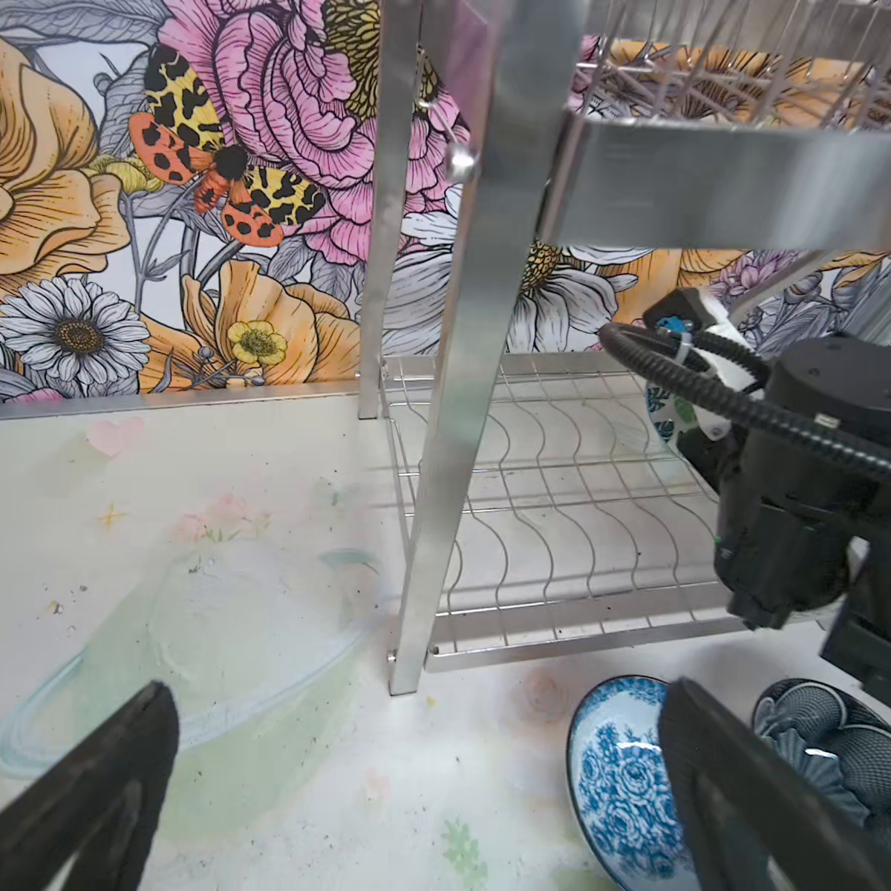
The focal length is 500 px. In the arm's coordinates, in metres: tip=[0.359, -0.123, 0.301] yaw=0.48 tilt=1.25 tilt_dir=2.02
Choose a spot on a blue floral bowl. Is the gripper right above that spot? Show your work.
Blue floral bowl: pixel (620, 787)
Where the gripper would land: (368, 888)
Error right in the image ≈ 0.166 m
Error up in the image ≈ 0.048 m
Image right, in the arm's axes = (cos(yaw), sin(yaw)) = (cos(0.48), sin(0.48)) = (0.887, 0.462)
Image up, in the arm's axes = (-sin(yaw), cos(yaw)) = (-0.462, 0.887)
Move = error right × image right + error up × image up = 0.166 × (0.887, 0.462) + 0.048 × (-0.462, 0.887) = (0.125, 0.119) m
New position = tip + move = (0.359, -0.123) + (0.125, 0.119) = (0.484, -0.004) m
Distance to move = √(0.125² + 0.119²) = 0.173 m
Lined up (within 0.02 m)? 0.173 ≥ 0.02, so no
